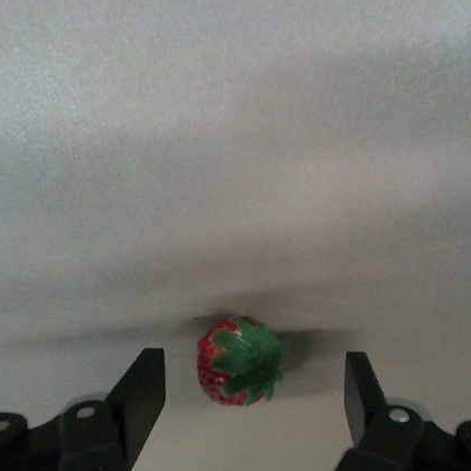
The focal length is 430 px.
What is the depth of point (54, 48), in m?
0.142
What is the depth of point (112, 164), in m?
0.153
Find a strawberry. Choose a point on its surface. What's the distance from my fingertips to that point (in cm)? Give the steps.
Where the fingertips would meet: pixel (254, 385), depth ≈ 16.4 cm
Strawberry: pixel (239, 361), depth ≈ 14.3 cm
Forward = object depth − fingertip depth = 14.3 − 16.4 = -2.1 cm
Right of the fingertips ≈ -0.4 cm
Down from the fingertips ≈ -1.6 cm
Total distance = √(forward² + right² + down²) = √((-2.1)² + (-0.4)² + (-1.6)²) = 2.7 cm
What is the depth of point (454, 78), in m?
0.142
